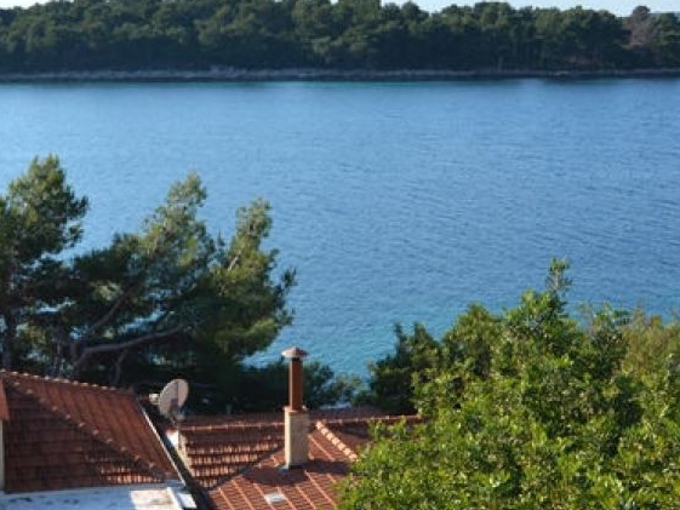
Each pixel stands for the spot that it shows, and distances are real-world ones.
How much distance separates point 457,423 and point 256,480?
9.21 m

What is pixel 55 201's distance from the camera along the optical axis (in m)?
25.9

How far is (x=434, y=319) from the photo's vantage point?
40.8 m

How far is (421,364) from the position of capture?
25398 millimetres

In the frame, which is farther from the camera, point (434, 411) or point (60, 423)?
point (60, 423)

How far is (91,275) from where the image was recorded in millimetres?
26600

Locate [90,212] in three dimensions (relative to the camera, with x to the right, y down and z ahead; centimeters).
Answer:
(-1228, -207, 5829)

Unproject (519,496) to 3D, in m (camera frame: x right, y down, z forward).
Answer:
(1.23, 1.67, 8.56)

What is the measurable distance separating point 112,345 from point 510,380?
1739 cm

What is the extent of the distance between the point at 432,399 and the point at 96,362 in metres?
16.3

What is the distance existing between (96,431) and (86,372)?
8.71 meters

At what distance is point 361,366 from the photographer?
36679 mm

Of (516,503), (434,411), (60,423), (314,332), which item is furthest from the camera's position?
(314,332)

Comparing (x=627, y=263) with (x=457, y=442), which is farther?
(x=627, y=263)

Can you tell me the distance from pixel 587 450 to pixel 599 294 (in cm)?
3612

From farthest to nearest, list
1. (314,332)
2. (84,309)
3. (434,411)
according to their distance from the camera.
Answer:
(314,332)
(84,309)
(434,411)

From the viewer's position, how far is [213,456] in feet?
65.1

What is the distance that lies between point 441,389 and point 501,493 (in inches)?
154

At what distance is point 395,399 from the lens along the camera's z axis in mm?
25628

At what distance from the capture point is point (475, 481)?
8.72 metres

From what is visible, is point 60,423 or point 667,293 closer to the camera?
point 60,423

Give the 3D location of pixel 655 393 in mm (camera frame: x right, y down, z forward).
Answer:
(2481, 1091, 9868)

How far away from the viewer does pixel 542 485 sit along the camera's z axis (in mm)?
8342
